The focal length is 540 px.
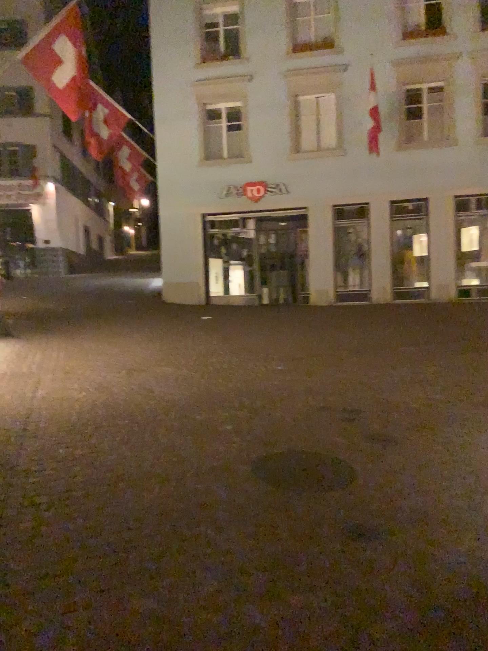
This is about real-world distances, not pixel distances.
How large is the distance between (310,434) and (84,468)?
1.77 m

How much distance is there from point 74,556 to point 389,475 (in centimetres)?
205

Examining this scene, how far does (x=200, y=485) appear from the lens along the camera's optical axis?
137 inches

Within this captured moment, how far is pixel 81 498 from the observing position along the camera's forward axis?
10.8 feet

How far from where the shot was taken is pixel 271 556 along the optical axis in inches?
105

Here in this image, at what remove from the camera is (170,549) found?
2744 mm

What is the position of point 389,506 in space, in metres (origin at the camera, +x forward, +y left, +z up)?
(3.20, -0.86, -1.11)

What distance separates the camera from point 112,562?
2631 mm

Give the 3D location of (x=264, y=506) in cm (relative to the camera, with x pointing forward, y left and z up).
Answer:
(321, -13, -111)

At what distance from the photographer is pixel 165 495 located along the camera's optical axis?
3336 millimetres

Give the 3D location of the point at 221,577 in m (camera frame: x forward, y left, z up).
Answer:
(2.51, 0.10, -1.20)

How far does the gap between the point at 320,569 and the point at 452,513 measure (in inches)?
40.0

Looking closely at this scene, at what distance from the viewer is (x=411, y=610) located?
226 cm

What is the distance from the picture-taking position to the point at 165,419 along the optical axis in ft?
15.8

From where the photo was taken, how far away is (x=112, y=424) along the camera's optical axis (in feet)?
15.3
